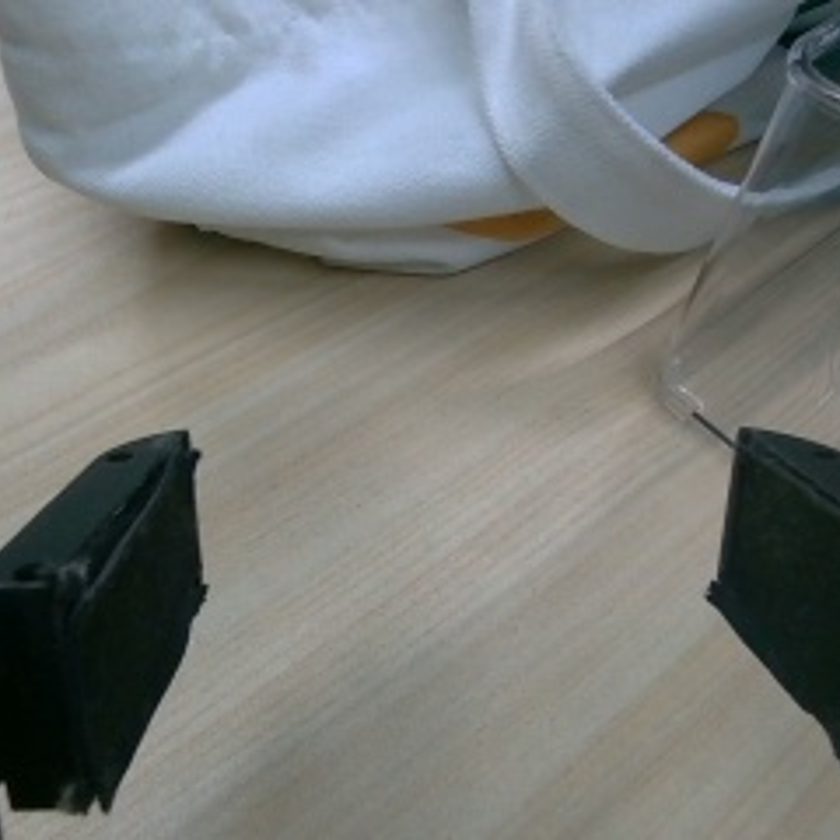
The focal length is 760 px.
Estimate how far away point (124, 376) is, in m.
0.175
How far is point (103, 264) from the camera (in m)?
0.197
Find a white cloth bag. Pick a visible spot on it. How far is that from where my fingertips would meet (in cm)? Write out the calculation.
Where the fingertips would meet: pixel (467, 471), depth ≈ 11.4 cm
White cloth bag: pixel (369, 131), depth ≈ 16.7 cm
Forward = object depth - fingertip depth = 16.7 - 11.4 = 5.3 cm
Right of the fingertips ≈ -1.7 cm
Down from the fingertips ≈ -7.1 cm
Straight-line distance = √(forward² + right² + down²) = √(5.3² + (-1.7)² + (-7.1)²) = 9.0 cm
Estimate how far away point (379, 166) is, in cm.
16.4
